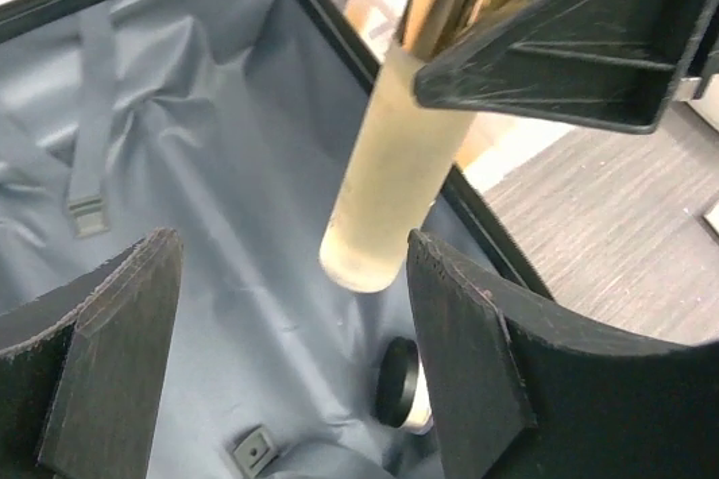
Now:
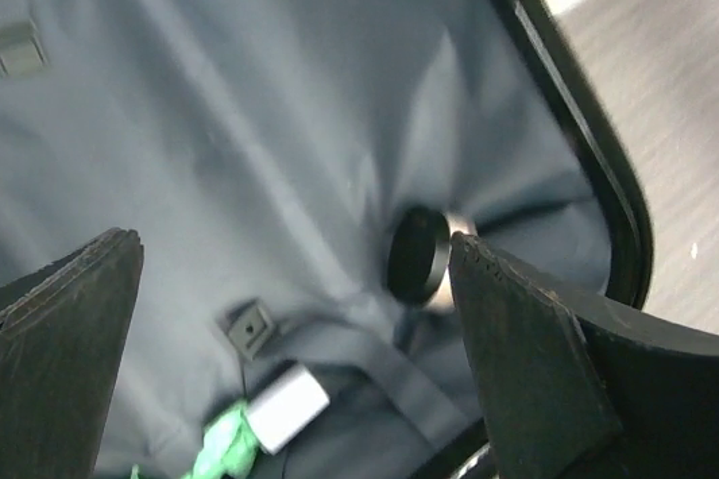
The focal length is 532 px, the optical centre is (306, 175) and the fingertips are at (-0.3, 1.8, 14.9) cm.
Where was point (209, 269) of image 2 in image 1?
[221, 397]
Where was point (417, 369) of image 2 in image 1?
out of view
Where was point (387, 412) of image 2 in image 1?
out of view
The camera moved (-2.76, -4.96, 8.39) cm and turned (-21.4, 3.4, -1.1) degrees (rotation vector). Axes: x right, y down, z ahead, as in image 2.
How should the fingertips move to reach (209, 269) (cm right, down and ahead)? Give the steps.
Match in image 1: (221, 397)
Lens distortion: small
With the camera's turn undone = (221, 397) rotated by (21.4, -3.4, 1.1) degrees = (194, 186)
Disparity in y = 186 - 269 = -83 px
Pixels from centre = 186 - 175 = 11 px
Depth = (focal length * move down - pixels from centre * move ahead) / disparity = (532 * (-4.96) - 11 * 8.39) / (-83) = (-2638.72 - 92.29) / (-83) = -2731.01 / (-83) = 32.9 cm
Right of the camera = (x - centre x) * depth / focal length = (209 - 306) * 32.9 / 532 = -6.0 cm
Down from the camera = (y - centre y) * depth / focal length = (269 - 175) * 32.9 / 532 = 5.8 cm
Offset = (right, down, depth) - fingertips = (-6.0, 5.8, 32.9) - (-0.3, 1.8, 14.9) = (-5.7, 4.0, 18.0) cm
Between the fingers? no
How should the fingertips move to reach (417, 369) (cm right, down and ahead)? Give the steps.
Match in image 1: out of view, so can't triangulate
Depth by eye: about 29.6 cm
Right of the camera = (x - centre x) * depth / focal length = (417 - 306) * 29.6 / 532 = 6.2 cm
Down from the camera = (y - centre y) * depth / focal length = (369 - 175) * 29.6 / 532 = 10.8 cm
Offset = (right, down, depth) - fingertips = (6.2, 10.8, 29.6) - (-0.3, 1.8, 14.9) = (6.5, 9.0, 14.7) cm
Between the fingers? no
